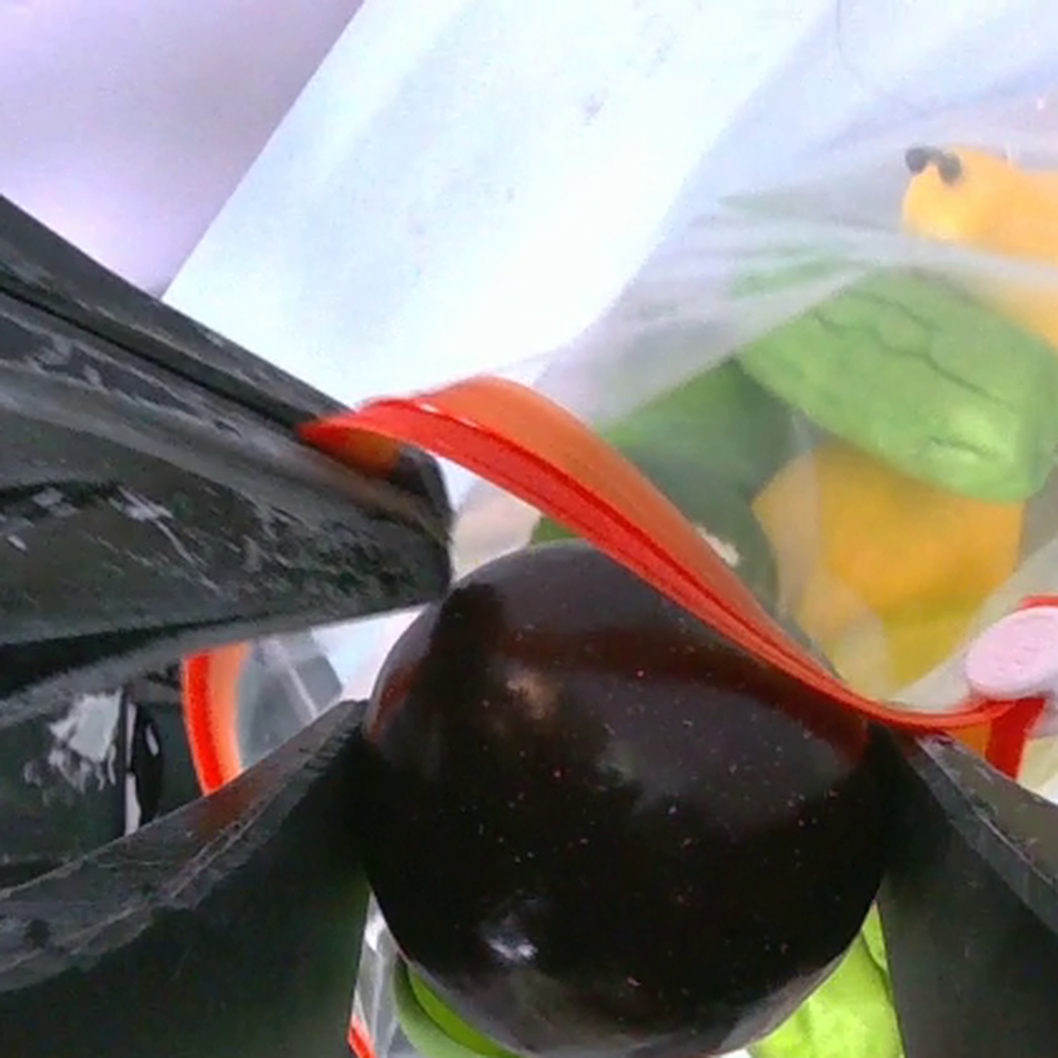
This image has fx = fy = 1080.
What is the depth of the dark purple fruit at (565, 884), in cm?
11.5
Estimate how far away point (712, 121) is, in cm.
39.8
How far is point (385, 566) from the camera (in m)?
0.118
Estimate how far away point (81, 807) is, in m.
0.341
